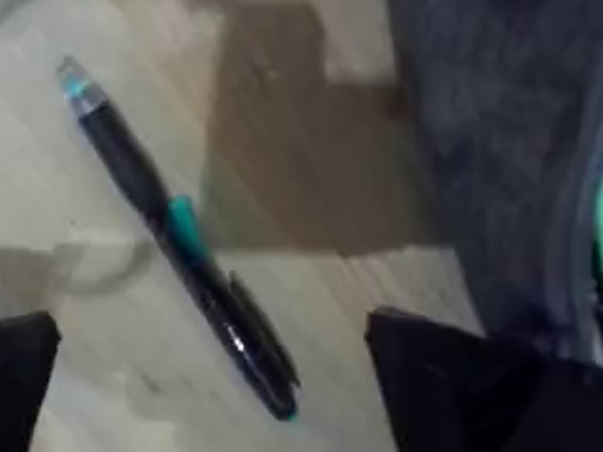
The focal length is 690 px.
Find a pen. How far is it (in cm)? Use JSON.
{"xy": [238, 321], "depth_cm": 23.8}
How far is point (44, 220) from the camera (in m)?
0.233
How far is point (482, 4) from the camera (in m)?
0.150
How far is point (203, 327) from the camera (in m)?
0.248
